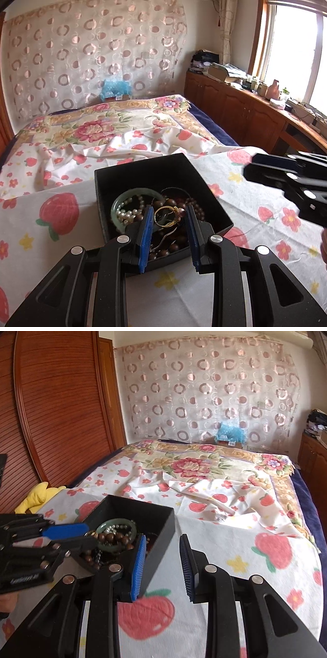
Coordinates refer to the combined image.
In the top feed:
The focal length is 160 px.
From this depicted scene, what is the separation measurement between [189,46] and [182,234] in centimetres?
225.6

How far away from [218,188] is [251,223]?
0.084 meters

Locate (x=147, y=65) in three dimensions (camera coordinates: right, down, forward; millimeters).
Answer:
(-217, -1227, 1658)

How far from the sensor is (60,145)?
0.756 metres

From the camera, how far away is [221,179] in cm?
26.9

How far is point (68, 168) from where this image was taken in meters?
0.604

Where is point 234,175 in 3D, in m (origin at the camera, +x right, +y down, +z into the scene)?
(0.140, 0.022, 0.282)

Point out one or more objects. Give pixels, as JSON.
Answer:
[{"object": "gold ring", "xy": [168, 215]}]

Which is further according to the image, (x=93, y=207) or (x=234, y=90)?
(x=234, y=90)

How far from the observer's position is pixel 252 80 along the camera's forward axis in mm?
1361

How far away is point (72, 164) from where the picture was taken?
0.632 metres

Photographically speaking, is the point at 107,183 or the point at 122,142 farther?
the point at 122,142

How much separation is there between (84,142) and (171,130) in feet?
1.609

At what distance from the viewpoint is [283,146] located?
3.664 ft

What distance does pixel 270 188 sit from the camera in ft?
0.857

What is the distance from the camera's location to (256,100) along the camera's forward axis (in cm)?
111.5

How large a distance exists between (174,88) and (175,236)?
2167 millimetres

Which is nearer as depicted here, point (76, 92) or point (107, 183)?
point (107, 183)
